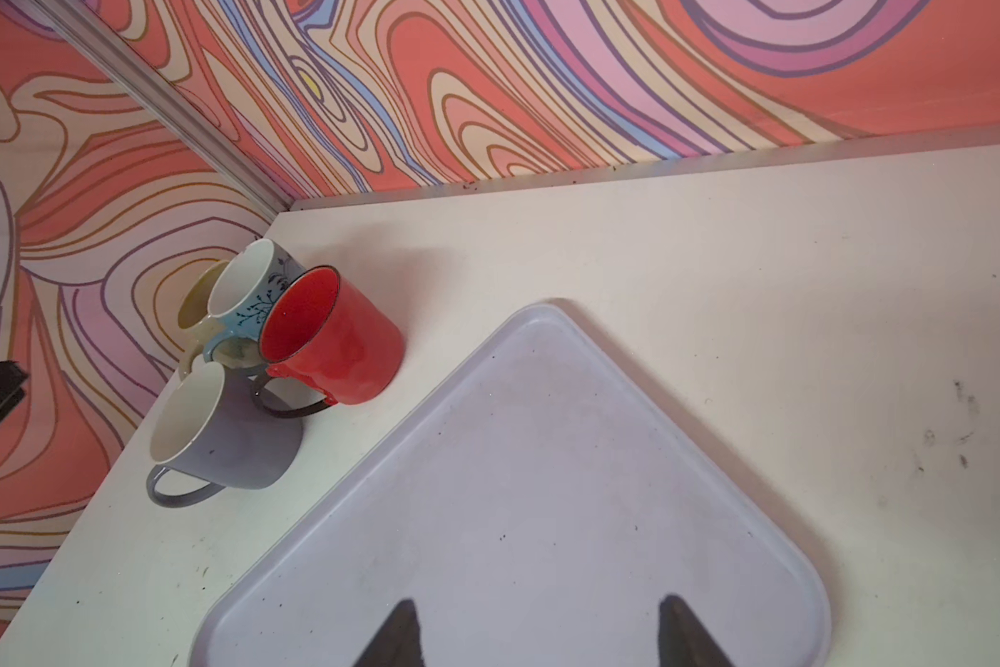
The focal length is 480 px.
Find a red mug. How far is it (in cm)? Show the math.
Location: (331, 344)
Edges: (270, 312), (364, 401)
Apparent size = sqrt((364 - 270)^2 + (401 - 312)^2) = 129 px
Physical size: about 10.8 cm
Distance = focal length * physical size / apparent size = 480 * 10.8 / 129 = 40.2 cm
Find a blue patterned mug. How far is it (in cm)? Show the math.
Location: (259, 272)
Edges: (204, 359), (280, 246)
Apparent size = sqrt((280 - 204)^2 + (359 - 246)^2) = 136 px
Physical size: about 11.6 cm
Distance = focal length * physical size / apparent size = 480 * 11.6 / 136 = 40.9 cm
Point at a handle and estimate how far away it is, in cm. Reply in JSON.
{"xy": [179, 501], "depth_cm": 45.5}
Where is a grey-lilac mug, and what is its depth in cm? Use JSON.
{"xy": [217, 439], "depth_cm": 38.3}
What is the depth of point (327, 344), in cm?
37.1
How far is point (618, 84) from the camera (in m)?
0.389
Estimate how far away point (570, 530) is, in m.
0.283
